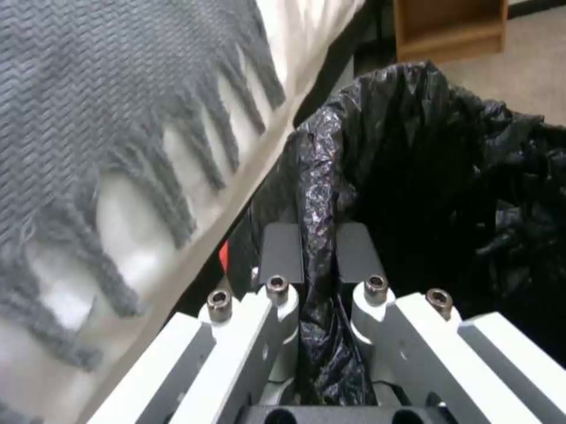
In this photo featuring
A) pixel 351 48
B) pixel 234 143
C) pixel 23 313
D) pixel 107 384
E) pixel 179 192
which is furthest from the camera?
pixel 351 48

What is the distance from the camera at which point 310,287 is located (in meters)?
0.106

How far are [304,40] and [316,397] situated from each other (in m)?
0.535

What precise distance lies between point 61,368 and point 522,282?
1.095 feet

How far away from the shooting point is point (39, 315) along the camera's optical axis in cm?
20.2

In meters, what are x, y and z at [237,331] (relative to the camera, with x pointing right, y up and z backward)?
(-0.013, -0.024, -0.078)

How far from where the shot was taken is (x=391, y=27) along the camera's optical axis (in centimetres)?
138.9

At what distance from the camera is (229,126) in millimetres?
352

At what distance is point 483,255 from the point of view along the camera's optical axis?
0.685ft

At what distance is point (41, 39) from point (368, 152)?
247 millimetres

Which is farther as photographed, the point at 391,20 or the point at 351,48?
the point at 391,20

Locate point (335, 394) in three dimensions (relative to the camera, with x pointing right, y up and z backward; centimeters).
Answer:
(1.7, -4.5, -9.7)

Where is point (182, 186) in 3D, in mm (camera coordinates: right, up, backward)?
(-105, 23, -298)

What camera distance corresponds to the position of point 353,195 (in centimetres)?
15.3

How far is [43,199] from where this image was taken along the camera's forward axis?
0.683 feet

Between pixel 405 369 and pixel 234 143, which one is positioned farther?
pixel 234 143

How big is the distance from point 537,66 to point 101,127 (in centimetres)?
132.1

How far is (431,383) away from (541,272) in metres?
0.185

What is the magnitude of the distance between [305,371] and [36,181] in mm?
221

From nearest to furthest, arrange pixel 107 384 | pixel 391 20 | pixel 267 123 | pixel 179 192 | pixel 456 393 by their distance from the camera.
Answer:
pixel 456 393 → pixel 107 384 → pixel 179 192 → pixel 267 123 → pixel 391 20

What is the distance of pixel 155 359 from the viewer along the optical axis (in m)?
0.074

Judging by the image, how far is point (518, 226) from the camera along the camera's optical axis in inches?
7.75

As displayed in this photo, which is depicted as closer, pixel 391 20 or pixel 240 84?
pixel 240 84
